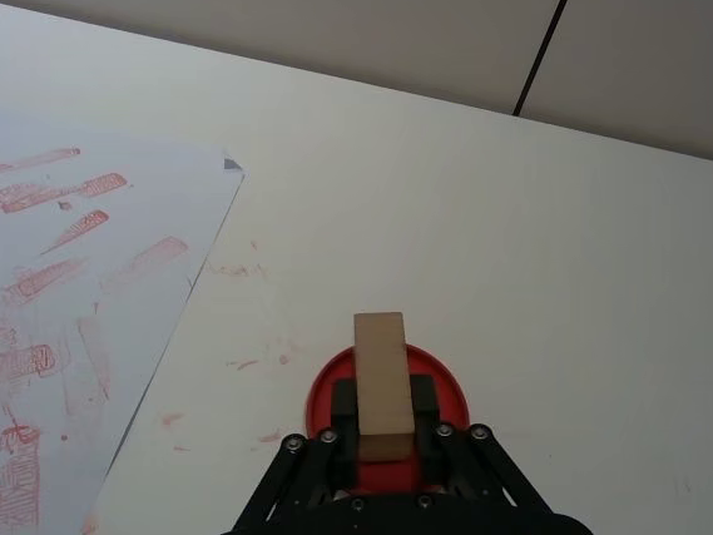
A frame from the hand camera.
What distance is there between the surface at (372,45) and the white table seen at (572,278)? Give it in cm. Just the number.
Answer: 19.5
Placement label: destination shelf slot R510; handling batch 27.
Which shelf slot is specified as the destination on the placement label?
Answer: Shelf slot R510.
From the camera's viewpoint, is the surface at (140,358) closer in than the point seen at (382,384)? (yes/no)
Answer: No.
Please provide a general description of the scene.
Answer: A black gripper is positioned around a light brown rectangular block, with a round red object beneath it, over a white table. To the left lies a white sheet of paper covered with reddish marks, and some similar marks appear on the table surface.
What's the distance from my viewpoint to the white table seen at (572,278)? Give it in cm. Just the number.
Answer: 25.9
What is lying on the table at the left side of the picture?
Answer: It is a white sheet of paper with reddish marks on it.
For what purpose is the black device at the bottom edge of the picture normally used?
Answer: It is a gripper, which is normally used for grasping and holding objects.
